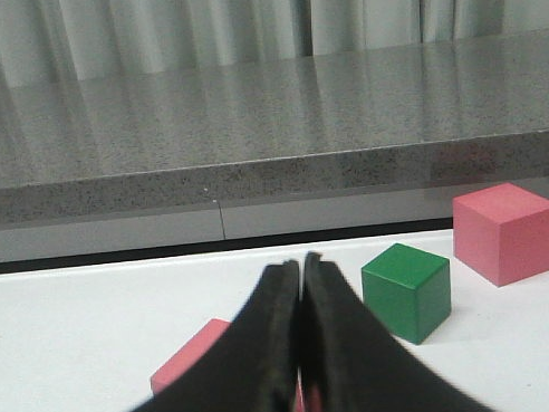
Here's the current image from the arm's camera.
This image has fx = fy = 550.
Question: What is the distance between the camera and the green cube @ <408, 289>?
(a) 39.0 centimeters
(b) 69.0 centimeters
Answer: a

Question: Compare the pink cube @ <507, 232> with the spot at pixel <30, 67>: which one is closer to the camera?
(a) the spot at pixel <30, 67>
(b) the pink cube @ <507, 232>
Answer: b

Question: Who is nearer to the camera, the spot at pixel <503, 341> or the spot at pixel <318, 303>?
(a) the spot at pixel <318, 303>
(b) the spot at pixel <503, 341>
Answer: a

